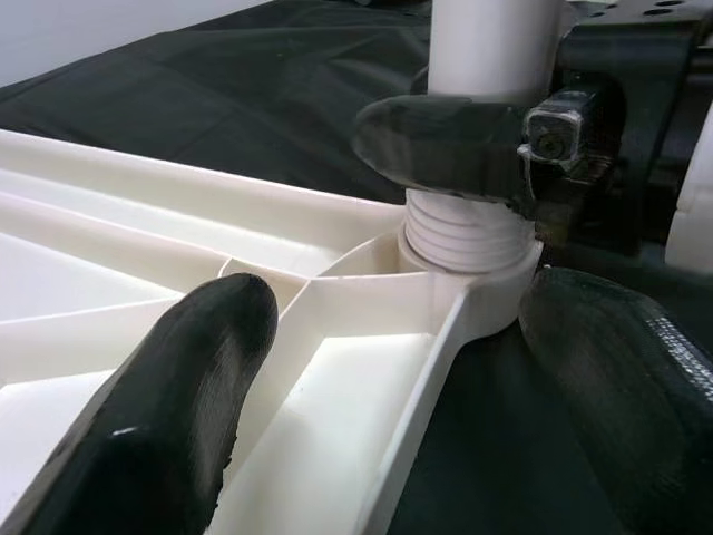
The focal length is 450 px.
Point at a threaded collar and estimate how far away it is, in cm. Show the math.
Location: (462, 239)
Edges: (404, 226), (531, 246)
Span in pixels = sqrt((531 - 404)^2 + (246 - 226)^2) = 129 px
Physical span: about 4.2 cm
Distance = focal length * physical span / span in pixels = 450 * 4.2 / 129 = 14.7 cm
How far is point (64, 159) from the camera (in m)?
0.252
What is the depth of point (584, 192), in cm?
10.3
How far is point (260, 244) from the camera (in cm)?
20.6
